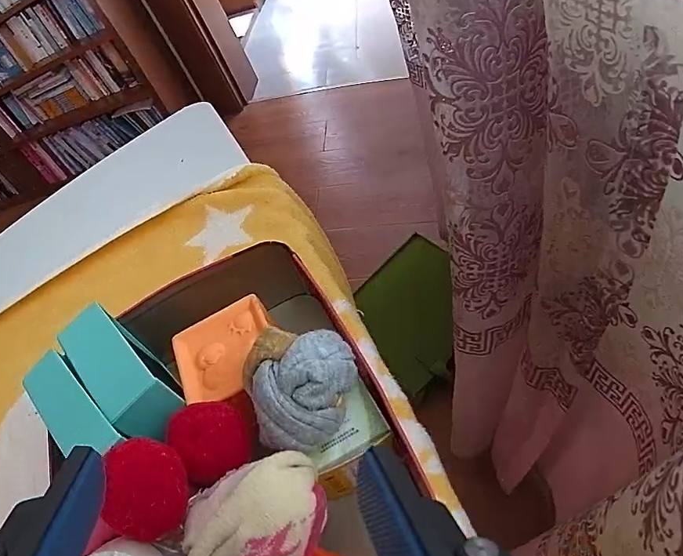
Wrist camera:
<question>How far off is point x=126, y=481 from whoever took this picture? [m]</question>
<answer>0.155 metres</answer>
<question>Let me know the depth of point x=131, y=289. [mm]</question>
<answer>363 millimetres</answer>
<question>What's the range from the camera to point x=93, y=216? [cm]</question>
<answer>46.5 centimetres</answer>
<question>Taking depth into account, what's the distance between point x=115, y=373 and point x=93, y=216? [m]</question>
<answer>0.322 metres</answer>
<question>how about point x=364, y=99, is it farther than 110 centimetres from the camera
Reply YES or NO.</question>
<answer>YES</answer>
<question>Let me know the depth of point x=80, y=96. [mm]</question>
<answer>1498 millimetres</answer>
